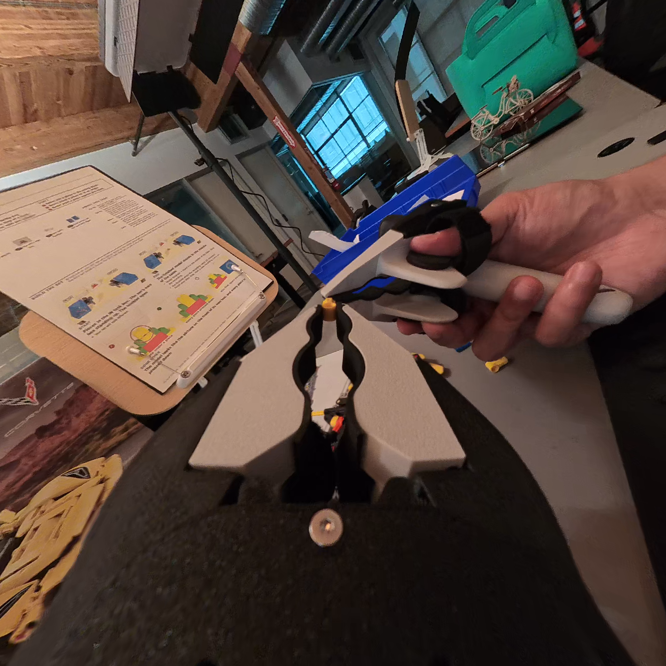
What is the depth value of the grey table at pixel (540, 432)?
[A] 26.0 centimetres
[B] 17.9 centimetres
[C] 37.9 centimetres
[B] 17.9 centimetres
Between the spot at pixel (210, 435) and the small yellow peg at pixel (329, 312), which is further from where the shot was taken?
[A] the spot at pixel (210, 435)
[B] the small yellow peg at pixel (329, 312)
[B] the small yellow peg at pixel (329, 312)
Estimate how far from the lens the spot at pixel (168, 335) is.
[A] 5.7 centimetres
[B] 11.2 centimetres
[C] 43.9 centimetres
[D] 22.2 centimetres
[C] 43.9 centimetres
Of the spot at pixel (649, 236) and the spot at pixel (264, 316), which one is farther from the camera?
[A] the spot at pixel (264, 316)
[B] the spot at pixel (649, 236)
[A] the spot at pixel (264, 316)
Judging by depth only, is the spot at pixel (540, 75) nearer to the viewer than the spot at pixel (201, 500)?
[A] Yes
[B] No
[B] No
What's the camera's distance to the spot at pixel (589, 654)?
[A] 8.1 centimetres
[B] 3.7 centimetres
[B] 3.7 centimetres
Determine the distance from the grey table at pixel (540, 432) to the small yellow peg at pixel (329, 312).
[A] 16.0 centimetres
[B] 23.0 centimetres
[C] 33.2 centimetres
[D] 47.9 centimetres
[A] 16.0 centimetres
